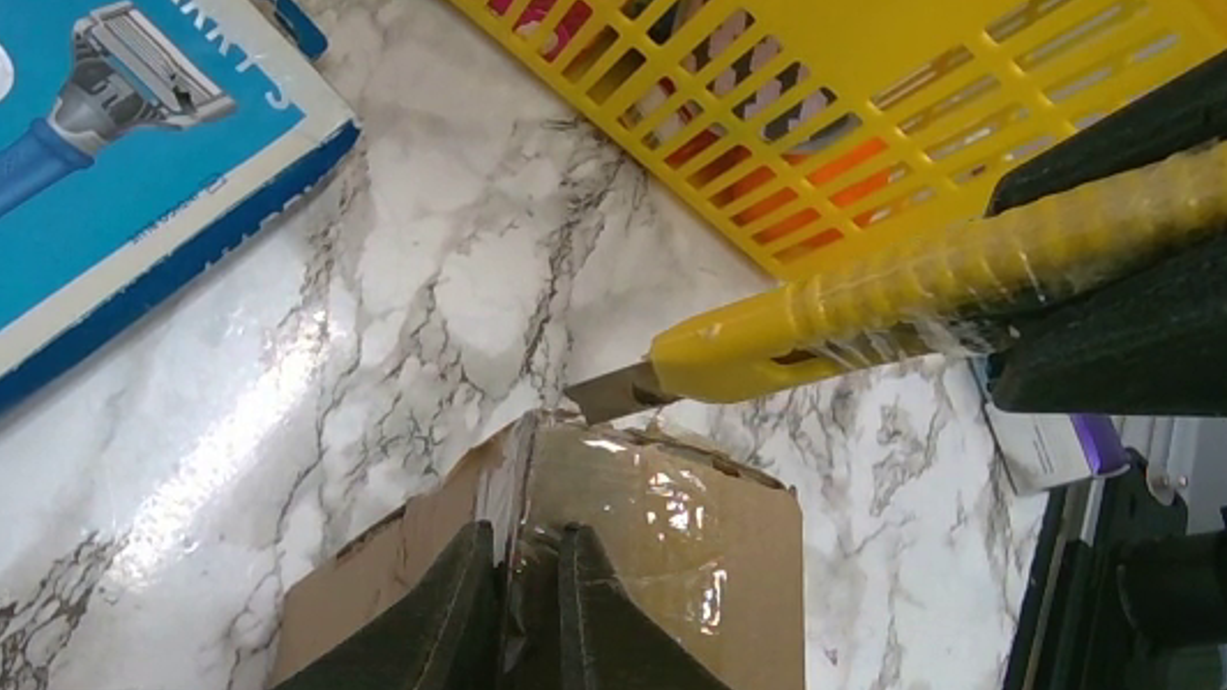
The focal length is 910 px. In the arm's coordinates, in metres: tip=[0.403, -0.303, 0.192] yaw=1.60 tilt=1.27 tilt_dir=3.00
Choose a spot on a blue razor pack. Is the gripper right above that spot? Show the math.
Blue razor pack: at (54, 132)
Where the gripper would land: (525, 547)
Gap right in the image ≈ -0.094 m
Gap up in the image ≈ 0.151 m
Image right, in the arm's axes = (cos(yaw), sin(yaw)) = (cos(1.60), sin(1.60)) = (-0.029, 1.000)
Image up, in the arm's axes = (-sin(yaw), cos(yaw)) = (-1.000, -0.029)
Move = gap right × image right + gap up × image up = -0.094 × (-0.029, 1.000) + 0.151 × (-1.000, -0.029) = (-0.148, -0.098) m
Target = tip + move = (0.403, -0.303) + (-0.148, -0.098) = (0.255, -0.401) m
Distance to move = √((-0.148)² + (-0.098)²) = 0.178 m
Lined up (within 0.02 m)? 0.178 ≥ 0.02, so no
